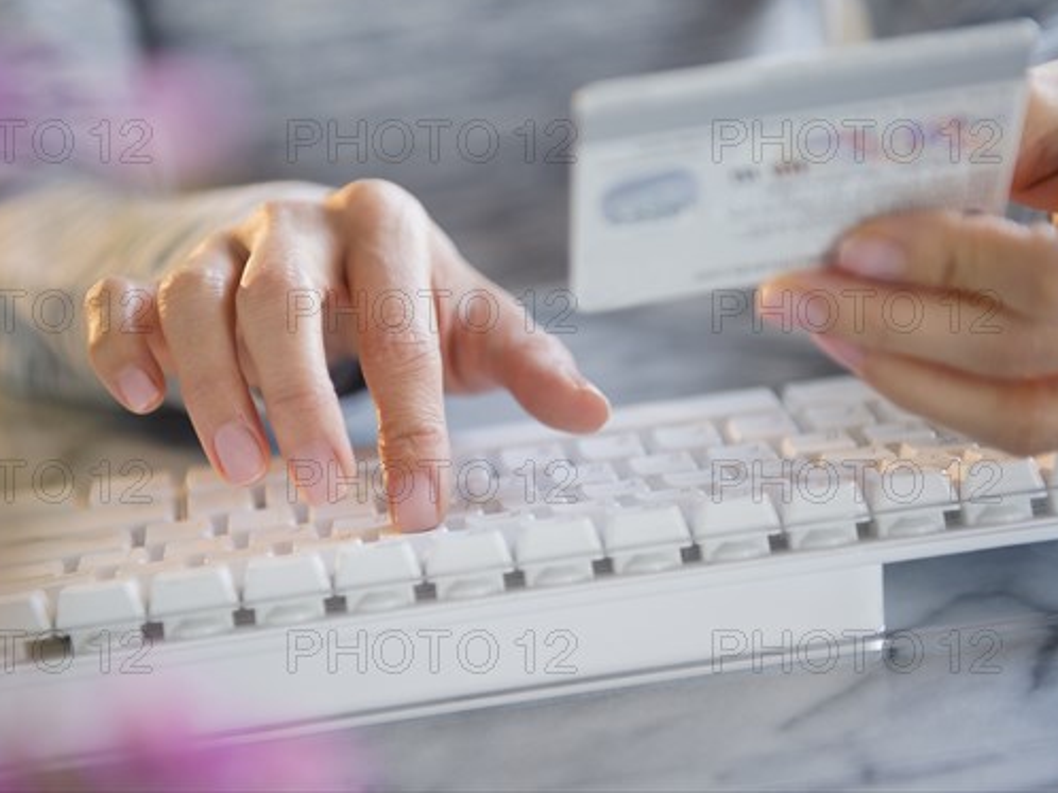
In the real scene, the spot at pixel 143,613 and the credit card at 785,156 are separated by 15.1 cm, point to point.
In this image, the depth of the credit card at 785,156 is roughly 36.2 cm.
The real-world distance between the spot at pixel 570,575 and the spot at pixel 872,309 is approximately 7.8 cm.
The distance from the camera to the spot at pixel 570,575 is 39.3 cm.
